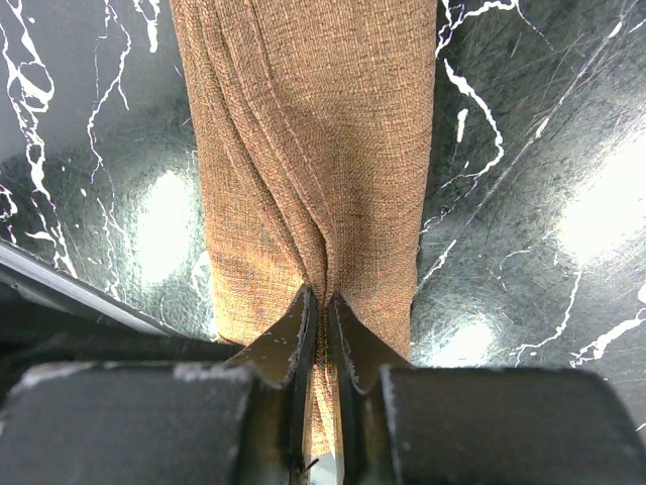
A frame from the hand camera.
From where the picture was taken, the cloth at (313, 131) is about 13.2 centimetres away.
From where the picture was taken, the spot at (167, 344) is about 13.5 centimetres away.
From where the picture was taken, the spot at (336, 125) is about 12.9 centimetres away.
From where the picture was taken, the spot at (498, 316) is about 17.4 centimetres away.
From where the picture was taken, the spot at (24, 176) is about 22.5 centimetres away.
